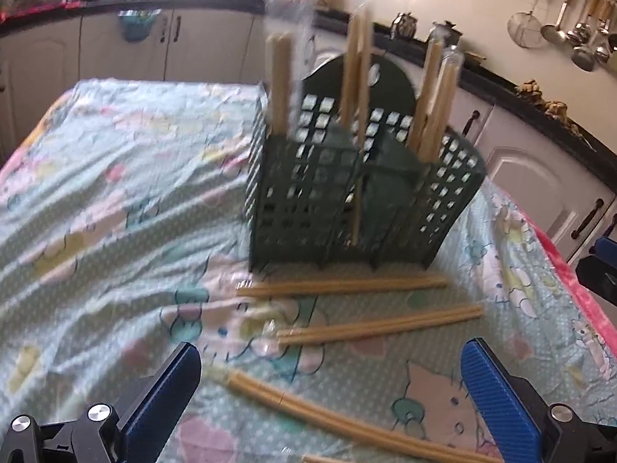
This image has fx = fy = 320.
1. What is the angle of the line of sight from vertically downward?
Around 51 degrees.
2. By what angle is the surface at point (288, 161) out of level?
Around 88 degrees.
